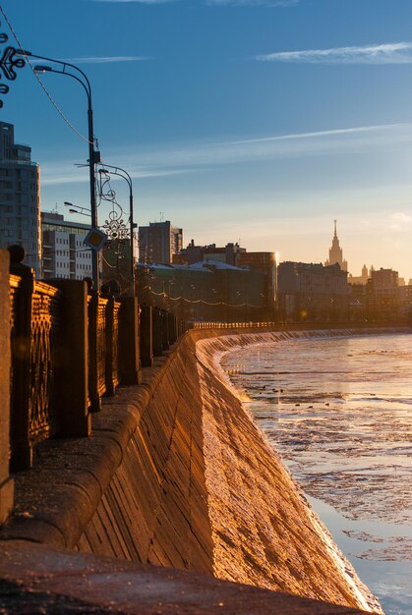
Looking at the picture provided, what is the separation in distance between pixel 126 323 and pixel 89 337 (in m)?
5.68

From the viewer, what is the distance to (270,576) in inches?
451

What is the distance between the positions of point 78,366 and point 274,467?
14.8m

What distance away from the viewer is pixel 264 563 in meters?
12.0

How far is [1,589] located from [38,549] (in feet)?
2.54

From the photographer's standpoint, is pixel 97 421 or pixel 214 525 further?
pixel 214 525

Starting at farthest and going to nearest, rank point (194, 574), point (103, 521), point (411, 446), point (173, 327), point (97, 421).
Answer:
point (173, 327), point (411, 446), point (97, 421), point (103, 521), point (194, 574)

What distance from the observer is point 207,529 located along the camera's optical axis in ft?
36.2

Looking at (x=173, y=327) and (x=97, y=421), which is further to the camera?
(x=173, y=327)

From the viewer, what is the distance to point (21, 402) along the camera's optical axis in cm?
646

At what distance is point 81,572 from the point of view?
11.9ft

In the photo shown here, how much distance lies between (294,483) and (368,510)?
2752 mm

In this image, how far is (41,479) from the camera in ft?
19.9

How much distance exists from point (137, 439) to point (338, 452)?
56.2 ft

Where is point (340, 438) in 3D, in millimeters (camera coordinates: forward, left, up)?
(29844, -3648, -3555)

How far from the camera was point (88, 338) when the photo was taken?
9.76 m

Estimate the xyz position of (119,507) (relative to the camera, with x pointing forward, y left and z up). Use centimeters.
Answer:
(708, 56, -129)

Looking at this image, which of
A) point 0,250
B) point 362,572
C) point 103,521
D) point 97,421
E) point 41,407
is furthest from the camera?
point 362,572

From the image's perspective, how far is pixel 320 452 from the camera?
26656mm

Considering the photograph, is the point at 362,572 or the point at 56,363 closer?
the point at 56,363

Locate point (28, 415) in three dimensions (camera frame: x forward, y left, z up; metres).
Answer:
(6.52, 1.05, -0.64)

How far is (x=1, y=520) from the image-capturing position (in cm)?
482

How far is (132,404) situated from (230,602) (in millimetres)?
7875
